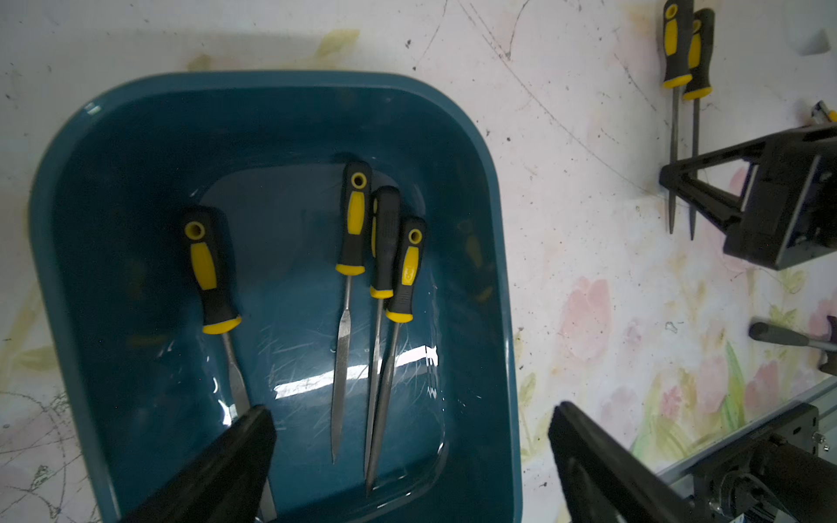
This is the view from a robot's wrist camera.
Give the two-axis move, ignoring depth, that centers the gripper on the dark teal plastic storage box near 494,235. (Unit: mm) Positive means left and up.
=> (-38, +34)
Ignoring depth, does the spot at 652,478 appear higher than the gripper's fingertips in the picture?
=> no
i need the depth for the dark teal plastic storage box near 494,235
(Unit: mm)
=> 136
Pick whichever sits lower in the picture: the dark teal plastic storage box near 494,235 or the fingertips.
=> the fingertips
